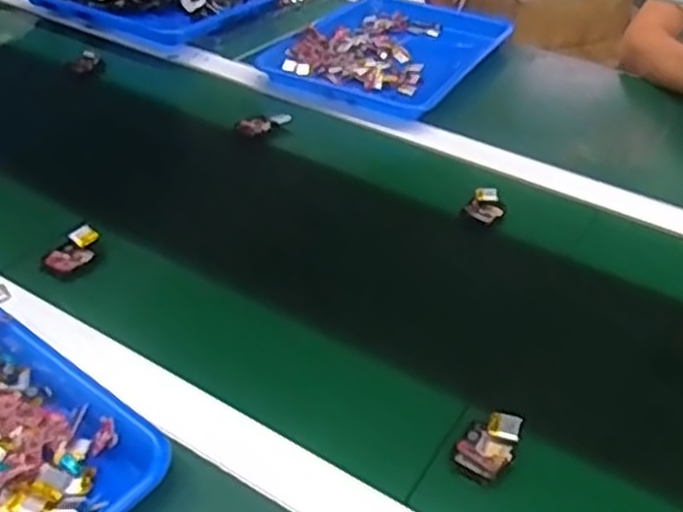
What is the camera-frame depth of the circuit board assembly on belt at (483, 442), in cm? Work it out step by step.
Opposite edges: (514, 414), (468, 476)
Physical size across the line of sight ≈ 5.3 cm
Size in pixels = √((514 − 468)² + (476 − 414)²) = 77 px
Focal length ≈ 770 px
Depth = focal length × physical size ÷ size in pixels = 770 × 5.3 ÷ 77 = 53.0 cm
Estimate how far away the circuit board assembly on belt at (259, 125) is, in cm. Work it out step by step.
Opposite edges: (234, 129), (292, 118)
Physical size across the line of sight ≈ 6.7 cm
Size in pixels = √((292 − 234)² + (129 − 118)²) = 59 px
Depth = focal length × physical size ÷ size in pixels = 770 × 6.7 ÷ 59 = 87.4 cm
